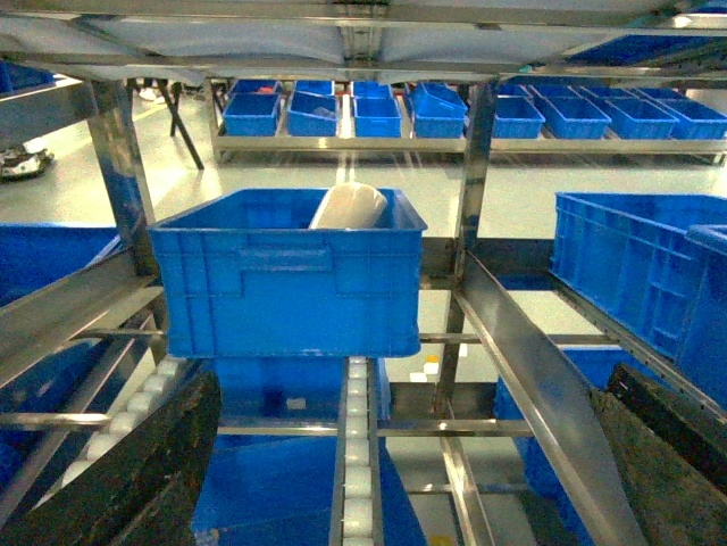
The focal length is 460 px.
Q: Please compute the straight-line distance between the white-roller rail at (358, 456) and the point at (633, 400).
A: About 14.5in
Q: Please compute the straight-line distance between the point at (30, 102) and the point at (468, 197).
A: About 27.9in
Q: Please compute the straight-line distance between the point at (143, 43) and the point at (625, 403).
A: About 22.5in
